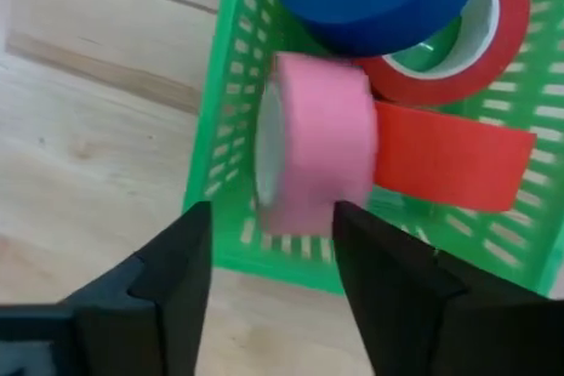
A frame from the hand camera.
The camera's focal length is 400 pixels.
A tight bounding box around the pink tape roll seen at (313, 158) must grow to also include the red roll seen at (453, 158). Which side edge has to be pushed outward, the left or right one?
=> right
Which vertical edge of the frame is the closest one to the red roll seen at (453, 158), left or right?
=> right
